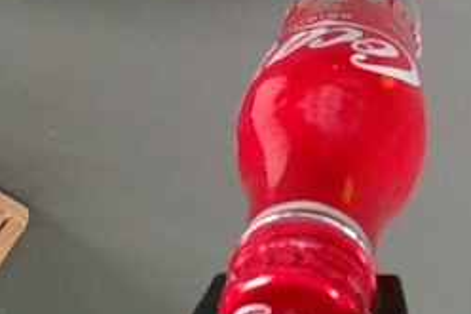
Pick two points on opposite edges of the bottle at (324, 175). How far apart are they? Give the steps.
True span ≈ 4.1 cm
Endpoints: (238, 167), (416, 184)
Span in the image = sqrt((416 - 238)^2 + (184 - 167)^2) = 179 px
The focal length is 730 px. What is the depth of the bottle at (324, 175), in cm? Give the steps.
Depth = focal length * true span / span in the image = 730 * 4.1 / 179 = 16.7 cm
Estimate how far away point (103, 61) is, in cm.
53.8
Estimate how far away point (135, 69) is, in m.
0.539
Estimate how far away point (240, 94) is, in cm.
54.3
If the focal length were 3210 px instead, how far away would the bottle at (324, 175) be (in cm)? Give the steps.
Depth = focal length * true span / span in the image = 3210 * 4.1 / 179 = 73.5 cm
